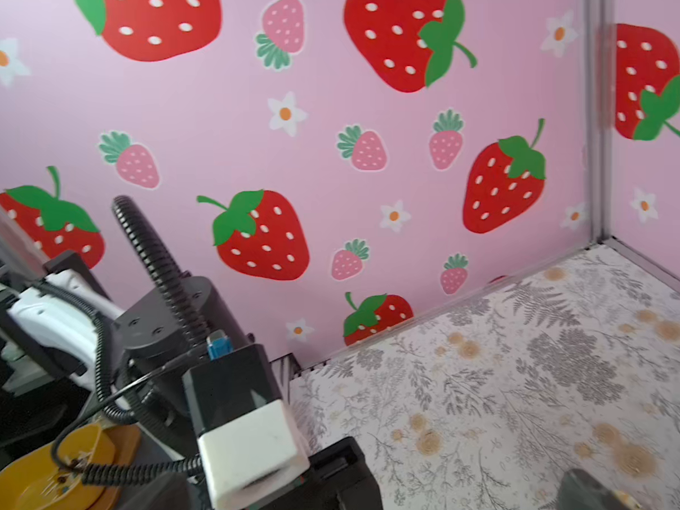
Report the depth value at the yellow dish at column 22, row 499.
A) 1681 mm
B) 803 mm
B
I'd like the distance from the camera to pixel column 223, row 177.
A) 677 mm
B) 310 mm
A
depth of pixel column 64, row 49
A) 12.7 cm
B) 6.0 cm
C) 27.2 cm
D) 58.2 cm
D
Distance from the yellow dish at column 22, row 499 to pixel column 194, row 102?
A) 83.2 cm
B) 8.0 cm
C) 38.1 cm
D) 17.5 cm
A
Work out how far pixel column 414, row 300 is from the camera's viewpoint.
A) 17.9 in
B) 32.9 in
B
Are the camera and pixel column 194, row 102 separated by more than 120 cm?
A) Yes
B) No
B
